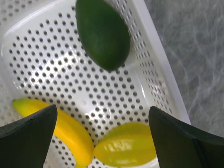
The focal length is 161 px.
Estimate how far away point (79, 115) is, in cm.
26.2
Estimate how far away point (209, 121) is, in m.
0.251
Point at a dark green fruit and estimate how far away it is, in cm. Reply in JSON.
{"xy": [103, 31], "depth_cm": 18.0}
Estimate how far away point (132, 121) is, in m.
0.257
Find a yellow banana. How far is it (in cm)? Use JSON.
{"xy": [61, 129], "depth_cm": 22.9}
